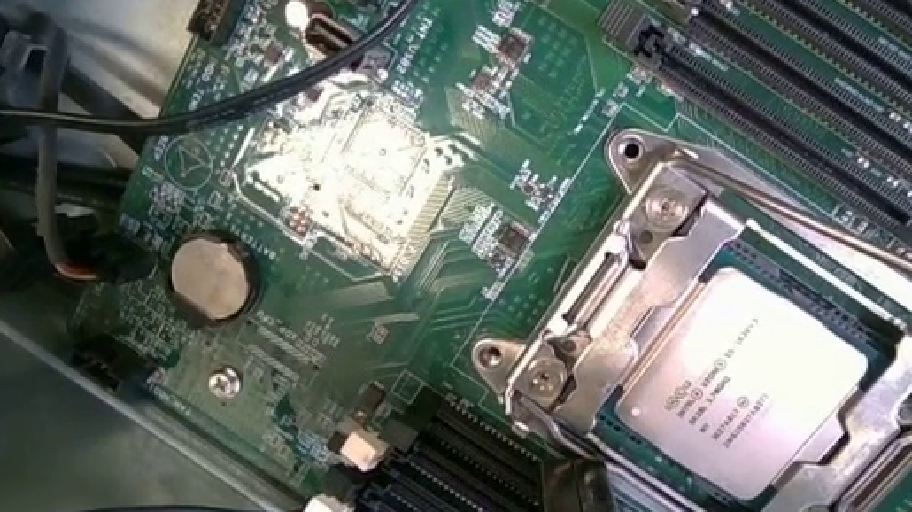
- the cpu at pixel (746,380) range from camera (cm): 14.7
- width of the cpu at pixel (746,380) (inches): 1.5
